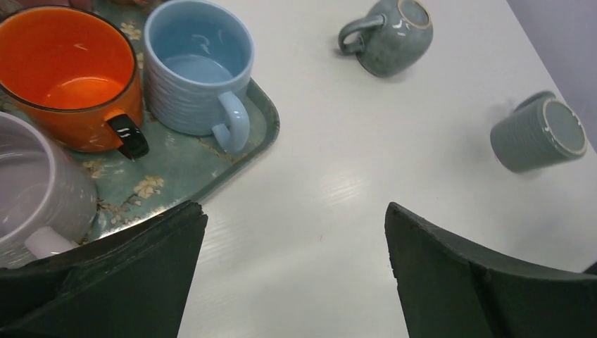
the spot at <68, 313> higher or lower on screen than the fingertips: lower
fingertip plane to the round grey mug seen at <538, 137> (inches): 9.1
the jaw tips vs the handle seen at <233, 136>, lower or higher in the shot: lower
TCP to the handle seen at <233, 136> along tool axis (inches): 4.4
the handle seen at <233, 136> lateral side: left
